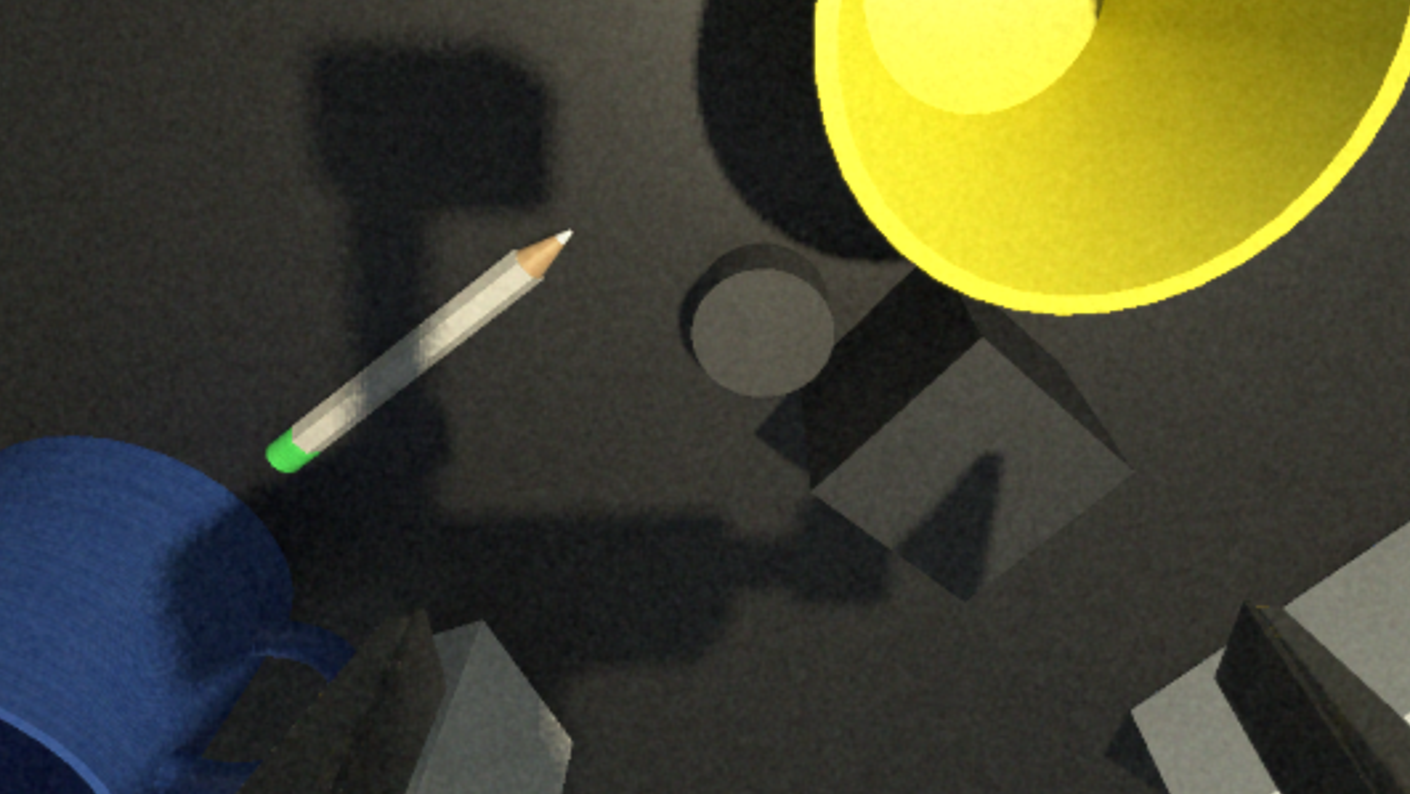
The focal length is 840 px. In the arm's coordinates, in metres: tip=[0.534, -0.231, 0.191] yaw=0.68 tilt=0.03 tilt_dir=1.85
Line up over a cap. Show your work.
Cap: at (763, 319)
Spot straight below the gripper: (797, 322)
Gap right in the image: about -0.009 m
Gap up in the image: about 0.001 m
Image right, in the arm's axes = (cos(yaw), sin(yaw)) = (cos(0.68), sin(0.68)) = (0.778, 0.629)
Image up, in the arm's axes = (-sin(yaw), cos(yaw)) = (-0.629, 0.778)
Move = gap right * image right + gap up * image up = -0.009 * (0.778, 0.629) + 0.001 * (-0.629, 0.778) = (-0.008, -0.005) m
New position = tip + move = (0.534, -0.231) + (-0.008, -0.005) = (0.526, -0.236) m
Distance to move = sqrt((-0.008)^2 + (-0.005)^2) = 0.009 m
Lined up before the move (within 0.02 m)? 0.009 < 0.02, so yes
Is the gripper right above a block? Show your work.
Block: at (951, 434)
Spot straight below the gripper: (797, 322)
Gap right in the image: about 0.030 m
Gap up in the image: about -0.012 m
Image right, in the arm's axes = (cos(yaw), sin(yaw)) = (cos(0.68), sin(0.68)) = (0.778, 0.629)
Image up, in the arm's axes = (-sin(yaw), cos(yaw)) = (-0.629, 0.778)
Move = gap right * image right + gap up * image up = 0.030 * (0.778, 0.629) + (-0.012) * (-0.629, 0.778) = (0.031, 0.010) m
New position = tip + move = (0.534, -0.231) + (0.031, 0.010) = (0.565, -0.221) m
Distance to move = sqrt(0.031^2 + 0.010^2) = 0.033 m
Lined up (within 0.02 m)? 0.033 >= 0.02, so no
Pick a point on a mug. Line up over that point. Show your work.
Mug: at (91, 659)
Spot straight below the gripper: (797, 322)
Gap right in the image: about -0.156 m
Gap up in the image: about -0.061 m
Image right, in the arm's axes = (cos(yaw), sin(yaw)) = (cos(0.68), sin(0.68)) = (0.778, 0.629)
Image up, in the arm's axes = (-sin(yaw), cos(yaw)) = (-0.629, 0.778)
Move = gap right * image right + gap up * image up = -0.156 * (0.778, 0.629) + (-0.061) * (-0.629, 0.778) = (-0.083, -0.146) m
New position = tip + move = (0.534, -0.231) + (-0.083, -0.146) = (0.451, -0.377) m
Distance to move = sqrt((-0.083)^2 + (-0.146)^2) = 0.168 m
Lined up before the move (within 0.02 m)? 0.168 >= 0.02, so no
